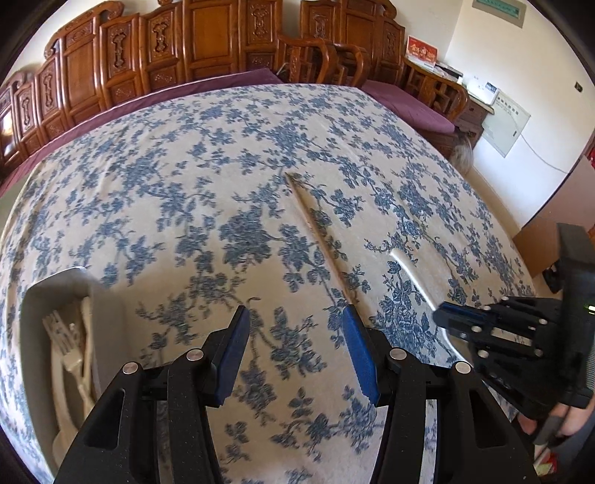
Along the camera's viewing axis, the spoon at (x=411, y=273) is 21.7 centimeters out.
Along the camera's viewing axis, point (x=266, y=402) is 14.3 centimeters out.
Along the camera's viewing axis, point (x=393, y=120) is 43.0 centimeters out.
Along the camera's viewing axis, the purple underlay at (x=409, y=108) is 75.9 centimeters out.
Along the camera's viewing axis, point (x=416, y=380) is 6.2 centimeters out.
